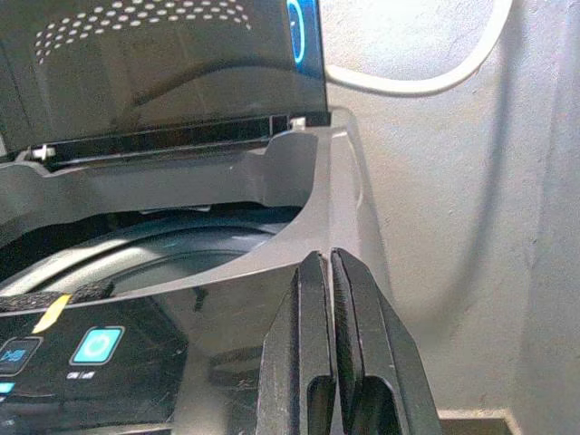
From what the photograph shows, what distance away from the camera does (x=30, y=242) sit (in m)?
0.474

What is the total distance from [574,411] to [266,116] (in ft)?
2.012

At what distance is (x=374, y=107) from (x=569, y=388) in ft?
1.690

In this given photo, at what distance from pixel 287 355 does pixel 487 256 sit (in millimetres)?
663

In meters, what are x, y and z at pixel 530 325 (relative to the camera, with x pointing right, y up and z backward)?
(0.424, -0.200, -0.635)

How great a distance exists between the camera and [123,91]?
0.451m

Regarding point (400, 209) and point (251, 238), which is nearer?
point (251, 238)

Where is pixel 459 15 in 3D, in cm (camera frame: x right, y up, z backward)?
(24.3, 27.9, -51.7)

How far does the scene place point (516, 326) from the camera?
2.207 feet

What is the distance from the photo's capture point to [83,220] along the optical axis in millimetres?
502

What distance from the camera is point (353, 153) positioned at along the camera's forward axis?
11.64 inches

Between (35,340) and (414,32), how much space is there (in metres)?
0.570

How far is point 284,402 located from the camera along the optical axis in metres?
0.064

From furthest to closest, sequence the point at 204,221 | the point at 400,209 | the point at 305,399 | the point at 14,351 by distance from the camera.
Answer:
the point at 400,209 > the point at 204,221 > the point at 14,351 > the point at 305,399

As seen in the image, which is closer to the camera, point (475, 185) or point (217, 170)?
point (217, 170)

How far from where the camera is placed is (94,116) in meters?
0.469

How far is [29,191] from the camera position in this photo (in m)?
0.465

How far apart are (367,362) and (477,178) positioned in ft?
1.981

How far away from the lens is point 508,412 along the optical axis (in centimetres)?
72.9

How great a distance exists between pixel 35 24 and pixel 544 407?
929 millimetres

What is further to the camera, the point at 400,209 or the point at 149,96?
the point at 400,209

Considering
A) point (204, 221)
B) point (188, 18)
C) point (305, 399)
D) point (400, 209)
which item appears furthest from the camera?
point (400, 209)

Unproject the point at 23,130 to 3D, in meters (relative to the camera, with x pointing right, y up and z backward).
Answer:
(-0.354, 0.107, -0.483)
